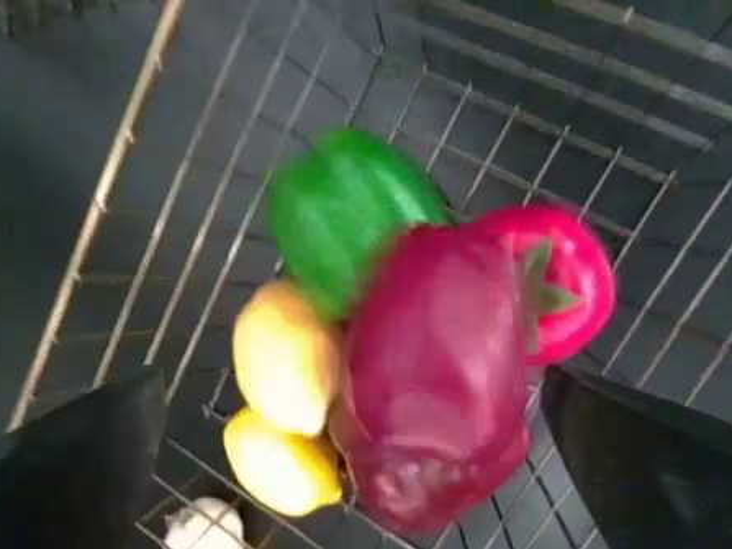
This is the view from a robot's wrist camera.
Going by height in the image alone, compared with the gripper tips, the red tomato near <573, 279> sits higher.
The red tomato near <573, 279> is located 0.125 m from the end effector's fingertips.
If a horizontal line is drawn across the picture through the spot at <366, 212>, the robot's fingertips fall below it.
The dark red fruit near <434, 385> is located 0.076 m from the end effector's fingertips.
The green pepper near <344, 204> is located 0.124 m from the end effector's fingertips.
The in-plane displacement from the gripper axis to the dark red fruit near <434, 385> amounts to 0.030 m to the right and 0.035 m down.
